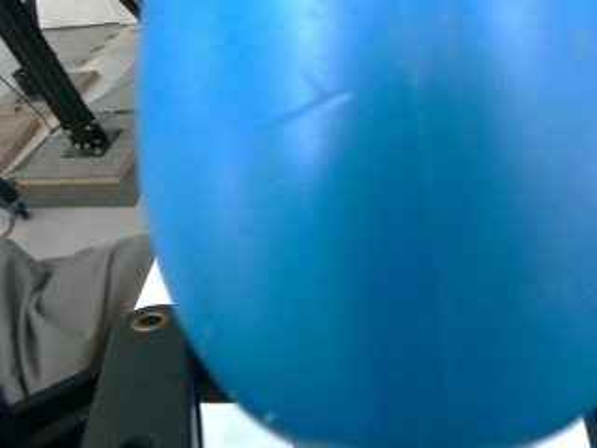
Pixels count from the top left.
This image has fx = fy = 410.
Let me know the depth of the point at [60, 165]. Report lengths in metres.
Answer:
1.550 m
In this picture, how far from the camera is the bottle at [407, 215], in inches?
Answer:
1.8 in
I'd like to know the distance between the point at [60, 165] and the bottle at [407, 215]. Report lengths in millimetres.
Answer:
1752 mm
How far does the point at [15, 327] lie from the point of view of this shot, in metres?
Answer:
0.347 m
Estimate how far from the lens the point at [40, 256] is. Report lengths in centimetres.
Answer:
127.0 cm
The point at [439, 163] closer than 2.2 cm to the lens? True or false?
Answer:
false
